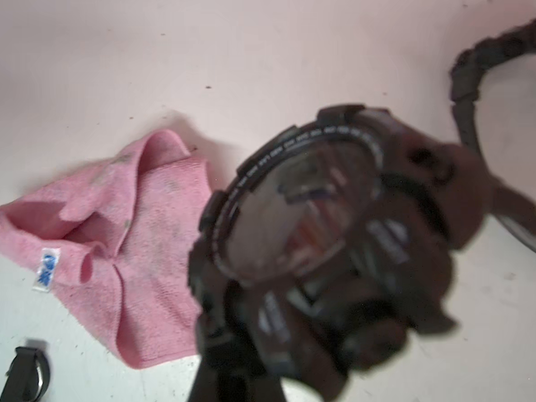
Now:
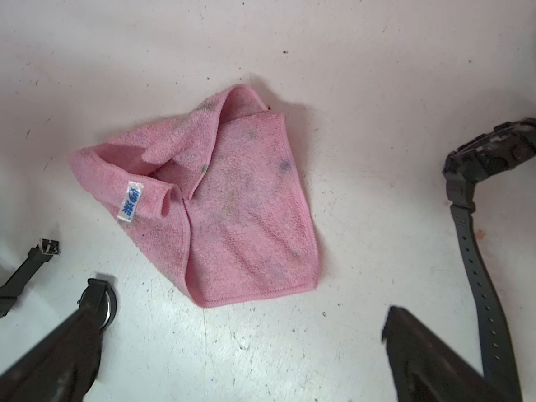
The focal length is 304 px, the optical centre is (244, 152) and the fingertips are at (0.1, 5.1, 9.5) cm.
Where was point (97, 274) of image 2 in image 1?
[27, 340]
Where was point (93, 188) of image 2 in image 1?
[8, 253]
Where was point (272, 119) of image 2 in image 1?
[193, 168]
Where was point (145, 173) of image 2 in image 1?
[62, 234]
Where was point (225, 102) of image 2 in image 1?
[143, 152]
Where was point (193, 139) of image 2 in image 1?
[114, 193]
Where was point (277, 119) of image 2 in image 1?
[198, 168]
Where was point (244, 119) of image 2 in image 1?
[165, 168]
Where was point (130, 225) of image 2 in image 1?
[55, 288]
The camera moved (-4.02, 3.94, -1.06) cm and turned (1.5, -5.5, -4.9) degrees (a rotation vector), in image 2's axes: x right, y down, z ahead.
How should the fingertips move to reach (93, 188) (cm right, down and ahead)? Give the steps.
In image 1: (8, 253)
Lens distortion: small
Without the rotation = (8, 253) rotated by (-1.5, 5.5, 4.9) degrees = (43, 237)
Parallax in x = 43 − 93 = -50 px
Pixels from centre = 43 − 244 = -201 px
Depth = (focal length × move right − pixels from centre × move ahead) ÷ parallax = (304 × (-4.02) − (-201) × (-1.06)) ÷ (-50) = (-1222.08 − 213.06) ÷ (-50) = -1435.14 ÷ (-50) = 28.7 cm
Right of the camera ≈ -14.1 cm
Down from the camera ≈ 3.2 cm
From the fingertips = (right, down, depth) − fingertips = (-14.1, 3.2, 28.7) − (0.1, 5.1, 9.5) = (-14.2, -1.9, 19.2) cm
Between the fingers? no
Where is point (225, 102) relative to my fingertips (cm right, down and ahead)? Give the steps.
In image 1: (143, 152)
Lens distortion: small
Without the rotation = (143, 152) rotated by (-1.5, 5.5, 4.9) degrees = (174, 153)
Parallax in x = 174 − 225 = -51 px
Pixels from centre = 174 − 244 = -70 px
Depth = (focal length × move right − pixels from centre × move ahead) ÷ parallax = (304 × (-4.02) − (-70) × (-1.06)) ÷ (-51) = (-1222.08 − 74.2) ÷ (-51) = -1296.28 ÷ (-51) = 25.4 cm
Right of the camera ≈ -1.5 cm
Down from the camera ≈ -3.9 cm
From the fingertips = (right, down, depth) − fingertips = (-1.5, -3.9, 25.4) − (0.1, 5.1, 9.5) = (-1.6, -9.0, 15.9) cm
Between the fingers? no
